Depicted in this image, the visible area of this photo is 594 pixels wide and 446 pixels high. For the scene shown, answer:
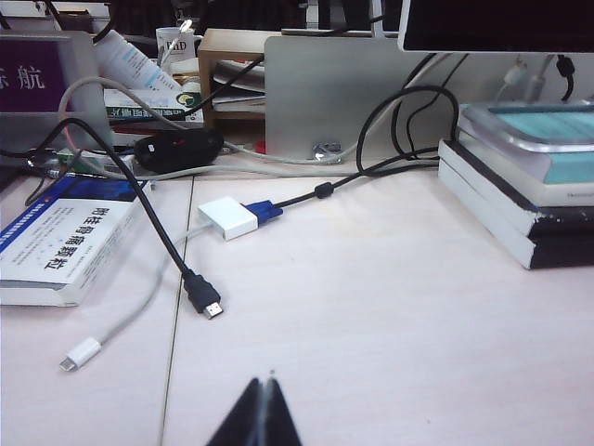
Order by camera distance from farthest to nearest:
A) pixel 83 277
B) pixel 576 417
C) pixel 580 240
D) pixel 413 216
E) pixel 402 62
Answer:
pixel 402 62
pixel 413 216
pixel 580 240
pixel 83 277
pixel 576 417

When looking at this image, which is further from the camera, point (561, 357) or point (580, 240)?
point (580, 240)

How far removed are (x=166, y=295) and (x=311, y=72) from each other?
341mm

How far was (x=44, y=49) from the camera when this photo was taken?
0.467m

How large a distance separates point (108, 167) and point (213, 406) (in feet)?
1.164

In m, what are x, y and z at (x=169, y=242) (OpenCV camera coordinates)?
(-0.120, 0.016, 0.372)

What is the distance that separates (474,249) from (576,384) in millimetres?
163

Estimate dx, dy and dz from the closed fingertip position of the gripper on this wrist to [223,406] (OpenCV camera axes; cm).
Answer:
(-4.3, 7.8, 17.4)

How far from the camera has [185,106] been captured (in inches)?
23.42

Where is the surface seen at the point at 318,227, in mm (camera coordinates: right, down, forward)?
(15, 3, 456)

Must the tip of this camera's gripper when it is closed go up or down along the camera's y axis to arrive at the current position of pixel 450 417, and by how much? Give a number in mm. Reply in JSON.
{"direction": "down", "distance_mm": 85}

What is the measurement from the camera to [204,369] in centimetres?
29.2

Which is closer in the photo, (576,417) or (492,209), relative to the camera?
(576,417)

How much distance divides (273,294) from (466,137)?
1.082 feet

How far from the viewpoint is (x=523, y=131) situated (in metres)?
0.438

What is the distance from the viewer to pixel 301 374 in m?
0.292

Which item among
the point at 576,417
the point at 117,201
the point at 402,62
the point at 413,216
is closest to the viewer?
the point at 576,417

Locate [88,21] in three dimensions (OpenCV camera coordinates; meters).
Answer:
(-0.291, -0.272, 0.570)

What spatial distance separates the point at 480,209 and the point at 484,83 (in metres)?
0.179

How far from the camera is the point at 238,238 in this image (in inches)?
16.91

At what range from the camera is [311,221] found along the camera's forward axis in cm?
46.5

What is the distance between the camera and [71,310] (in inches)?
13.10

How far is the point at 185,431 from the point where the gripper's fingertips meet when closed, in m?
0.191

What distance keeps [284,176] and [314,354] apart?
0.298 metres

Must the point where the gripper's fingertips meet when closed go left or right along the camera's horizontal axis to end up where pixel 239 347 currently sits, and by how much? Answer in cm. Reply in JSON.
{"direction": "left", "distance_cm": 3.8}

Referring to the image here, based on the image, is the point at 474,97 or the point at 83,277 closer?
the point at 83,277

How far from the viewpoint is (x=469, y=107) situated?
1.664 feet
